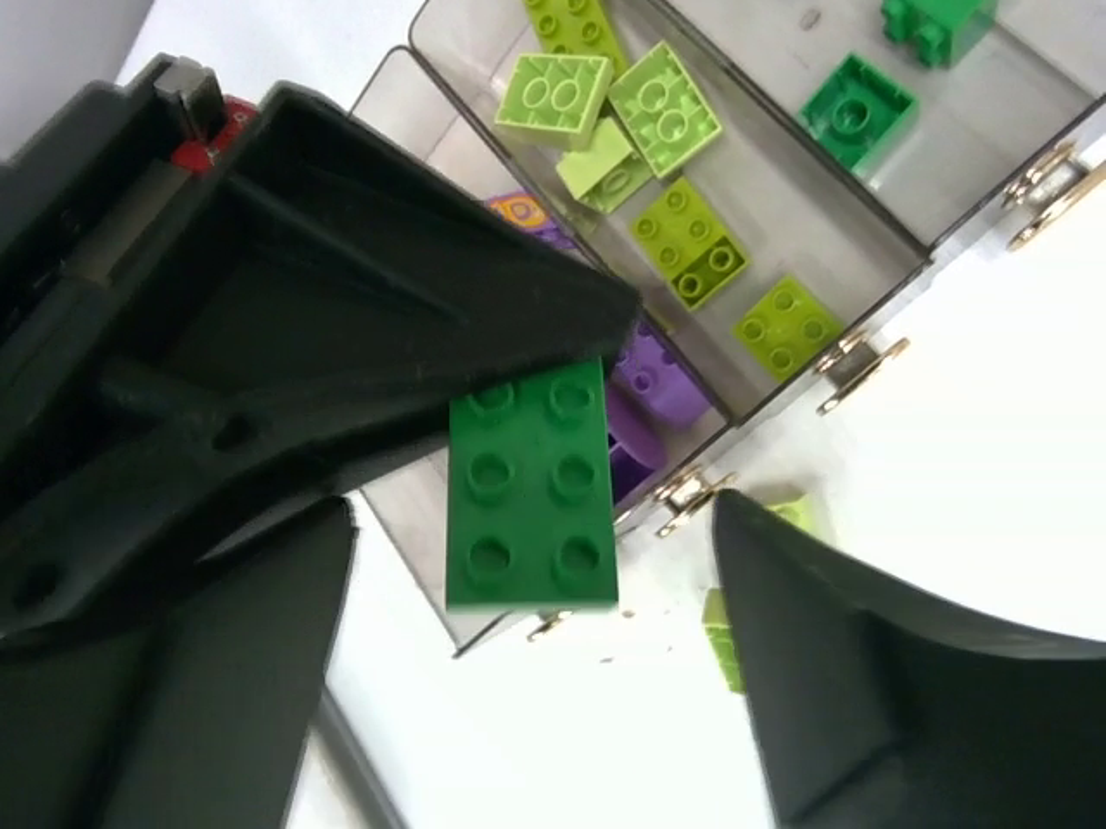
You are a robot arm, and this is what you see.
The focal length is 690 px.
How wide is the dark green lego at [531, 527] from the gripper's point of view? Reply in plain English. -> Somewhere near 1.1 inches.
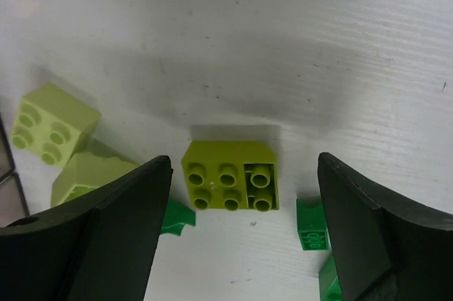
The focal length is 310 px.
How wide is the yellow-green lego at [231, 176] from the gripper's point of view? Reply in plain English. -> Somewhere near 1.8 inches.
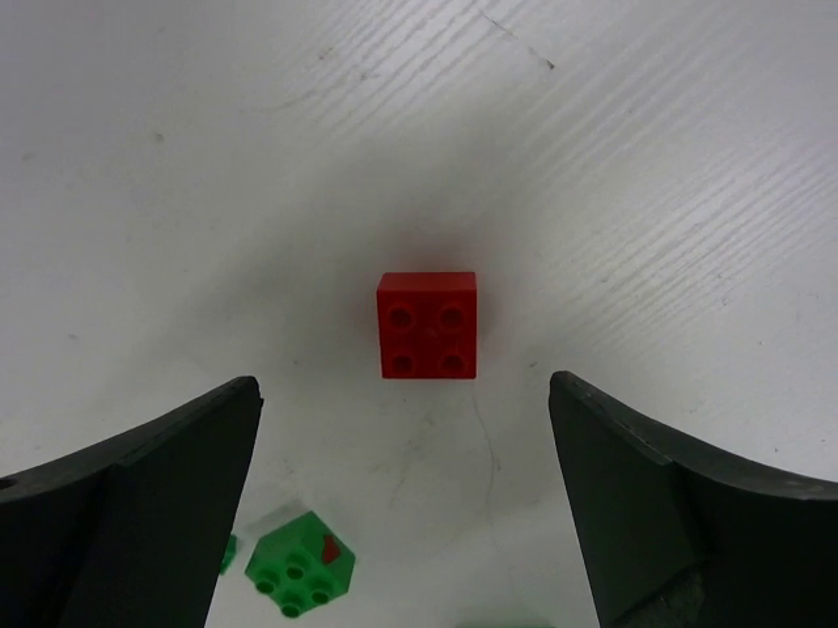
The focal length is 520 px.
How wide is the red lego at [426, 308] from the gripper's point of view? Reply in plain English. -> Somewhere near 1.2 inches.
